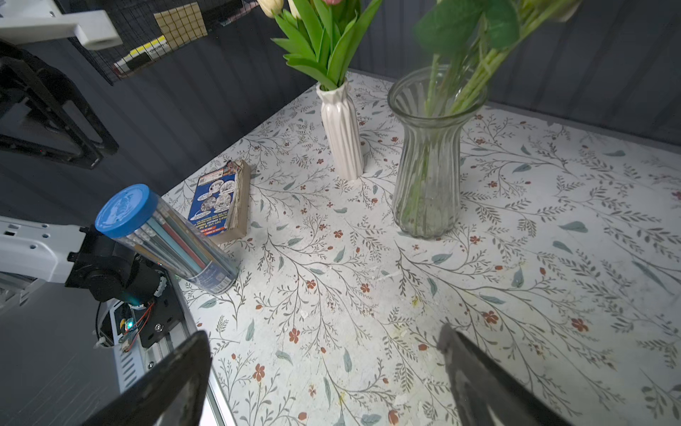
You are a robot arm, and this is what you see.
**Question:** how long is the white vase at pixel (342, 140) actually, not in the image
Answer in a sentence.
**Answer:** In real life, the white vase at pixel (342, 140) is about 17 centimeters long.

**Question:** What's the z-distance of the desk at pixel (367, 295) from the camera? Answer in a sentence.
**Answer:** Along the camera's viewing axis, the desk at pixel (367, 295) is 36 centimeters out.

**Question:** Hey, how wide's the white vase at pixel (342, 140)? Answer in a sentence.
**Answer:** The breadth of the white vase at pixel (342, 140) is about 6 centimeters.

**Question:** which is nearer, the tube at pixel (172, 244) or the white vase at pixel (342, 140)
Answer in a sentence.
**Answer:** Of the tube at pixel (172, 244) and the white vase at pixel (342, 140), the shallower in depth is the tube.

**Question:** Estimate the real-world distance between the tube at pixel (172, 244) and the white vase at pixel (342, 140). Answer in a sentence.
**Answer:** Taking depth into account, the tube at pixel (172, 244) and the white vase at pixel (342, 140) are 30 centimeters apart.

